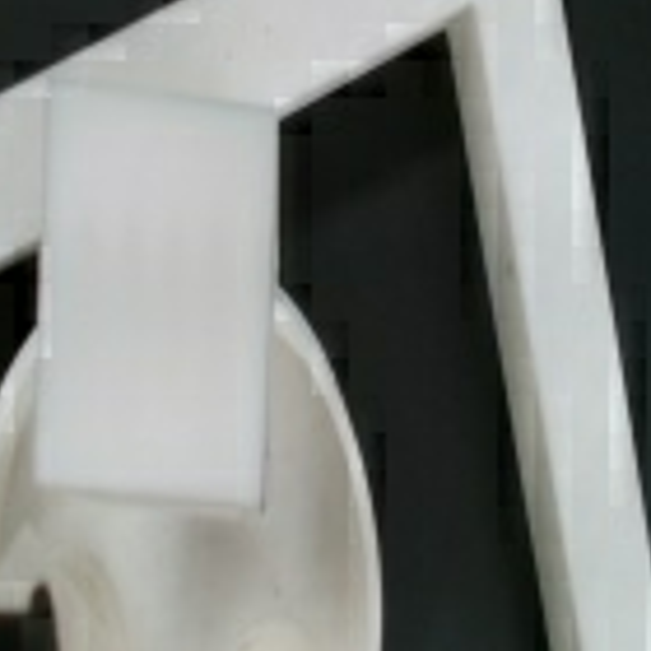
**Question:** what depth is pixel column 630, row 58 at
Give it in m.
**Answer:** around 0.207 m

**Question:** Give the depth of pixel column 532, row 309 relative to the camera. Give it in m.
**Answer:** around 0.177 m

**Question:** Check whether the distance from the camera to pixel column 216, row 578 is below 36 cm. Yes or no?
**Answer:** yes

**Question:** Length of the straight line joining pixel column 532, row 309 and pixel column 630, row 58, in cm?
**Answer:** around 6.2 cm

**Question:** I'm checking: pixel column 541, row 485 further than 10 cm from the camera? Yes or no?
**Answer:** yes

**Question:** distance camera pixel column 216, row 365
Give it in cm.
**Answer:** around 11.2 cm

